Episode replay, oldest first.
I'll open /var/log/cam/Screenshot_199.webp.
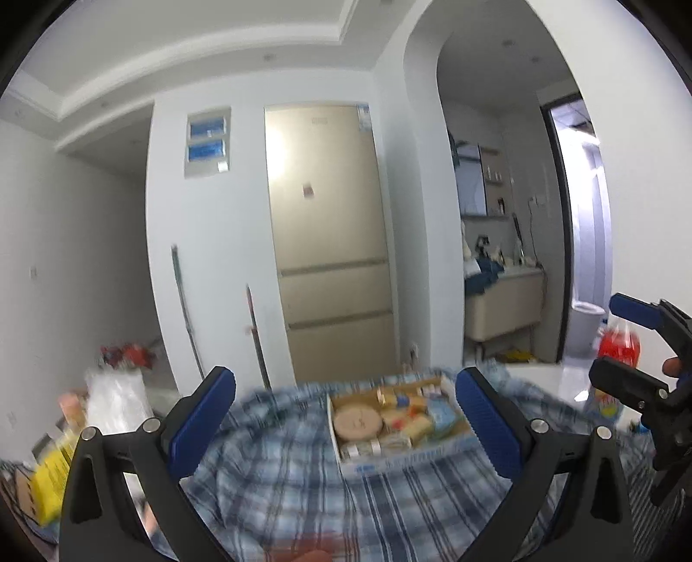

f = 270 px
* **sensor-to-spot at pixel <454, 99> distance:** 1.7 m.
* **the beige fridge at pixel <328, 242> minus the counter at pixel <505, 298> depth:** -0.3 m.
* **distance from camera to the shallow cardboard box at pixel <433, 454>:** 0.3 m.
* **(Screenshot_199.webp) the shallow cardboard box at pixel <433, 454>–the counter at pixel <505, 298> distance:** 1.5 m.
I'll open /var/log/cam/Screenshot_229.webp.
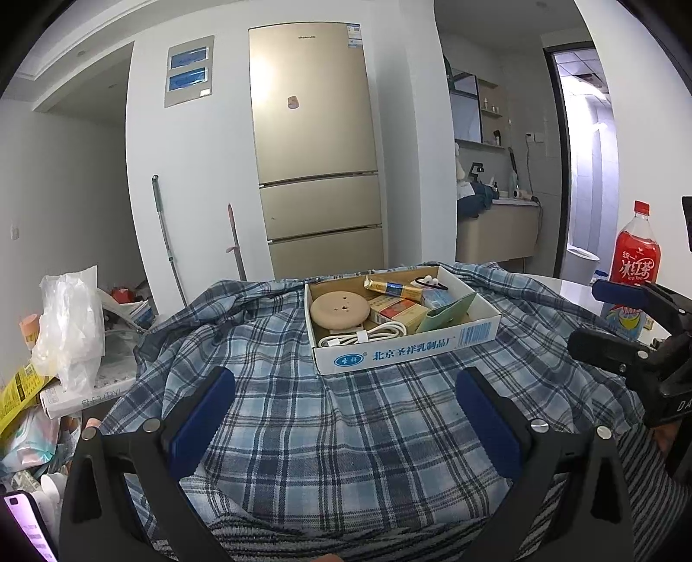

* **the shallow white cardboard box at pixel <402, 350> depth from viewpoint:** 0.3 m.
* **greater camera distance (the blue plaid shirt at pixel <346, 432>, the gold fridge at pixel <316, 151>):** The gold fridge.
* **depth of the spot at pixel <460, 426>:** 0.2 m.
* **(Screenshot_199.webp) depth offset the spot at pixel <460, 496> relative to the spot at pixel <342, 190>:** -0.9 m.
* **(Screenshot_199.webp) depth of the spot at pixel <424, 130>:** 1.3 m.
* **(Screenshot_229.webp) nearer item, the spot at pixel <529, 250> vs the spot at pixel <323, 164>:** The spot at pixel <323, 164>.
